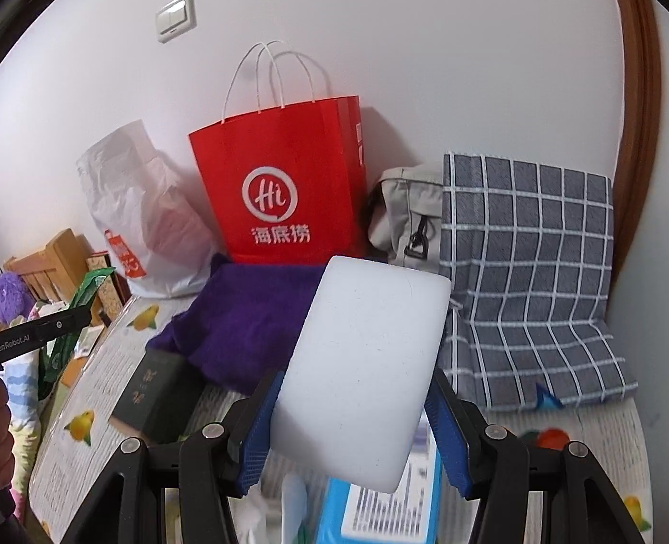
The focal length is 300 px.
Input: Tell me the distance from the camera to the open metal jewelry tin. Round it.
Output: no open metal jewelry tin in this image
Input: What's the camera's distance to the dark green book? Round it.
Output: roughly 11 inches
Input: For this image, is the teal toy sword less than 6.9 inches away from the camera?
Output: no teal toy sword in this image
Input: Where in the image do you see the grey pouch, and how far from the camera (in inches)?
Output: [411, 217], 15 inches
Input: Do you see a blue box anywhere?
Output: yes
